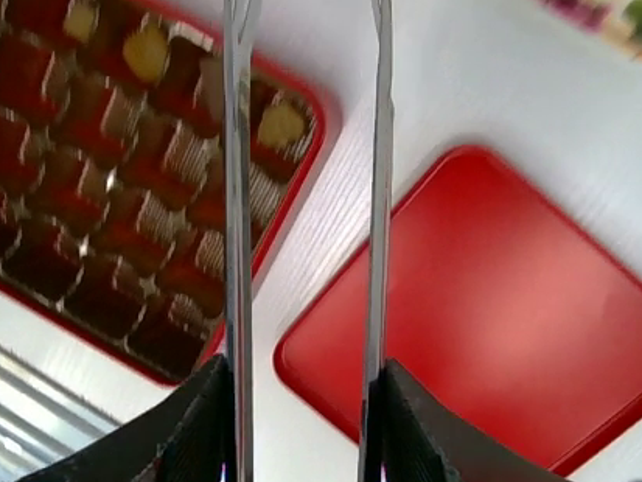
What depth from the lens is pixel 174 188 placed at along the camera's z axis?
330 mm

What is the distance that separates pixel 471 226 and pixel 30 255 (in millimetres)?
257

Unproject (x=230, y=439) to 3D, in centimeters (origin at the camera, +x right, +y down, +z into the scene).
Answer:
(-2.0, 4.3, 12.9)

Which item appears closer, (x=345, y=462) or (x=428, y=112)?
(x=428, y=112)

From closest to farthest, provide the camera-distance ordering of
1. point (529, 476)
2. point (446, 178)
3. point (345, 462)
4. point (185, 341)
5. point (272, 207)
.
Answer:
point (529, 476) < point (272, 207) < point (446, 178) < point (185, 341) < point (345, 462)

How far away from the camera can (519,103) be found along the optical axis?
0.324 meters

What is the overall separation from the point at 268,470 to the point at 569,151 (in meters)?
0.274

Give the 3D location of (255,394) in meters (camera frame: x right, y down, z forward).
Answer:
(-0.043, 0.100, 0.391)

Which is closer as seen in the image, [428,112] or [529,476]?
[529,476]

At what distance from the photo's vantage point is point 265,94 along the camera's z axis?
1.077 ft

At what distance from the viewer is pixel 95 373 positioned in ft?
1.353

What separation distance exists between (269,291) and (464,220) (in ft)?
0.405

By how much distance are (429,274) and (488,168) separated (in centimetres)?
6.7

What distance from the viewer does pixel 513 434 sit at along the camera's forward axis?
36.4cm

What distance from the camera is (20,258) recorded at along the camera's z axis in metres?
0.355

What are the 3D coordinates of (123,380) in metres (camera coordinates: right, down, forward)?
(-0.136, 0.096, 0.410)

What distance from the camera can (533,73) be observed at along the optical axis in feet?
1.048

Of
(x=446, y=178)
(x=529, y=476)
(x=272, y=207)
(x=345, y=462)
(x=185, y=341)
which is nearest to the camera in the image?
(x=529, y=476)

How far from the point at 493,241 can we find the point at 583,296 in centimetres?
5.9

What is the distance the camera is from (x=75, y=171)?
1.115 ft

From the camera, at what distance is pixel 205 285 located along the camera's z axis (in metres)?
0.346

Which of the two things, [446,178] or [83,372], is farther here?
[83,372]

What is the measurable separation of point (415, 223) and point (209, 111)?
0.128 meters
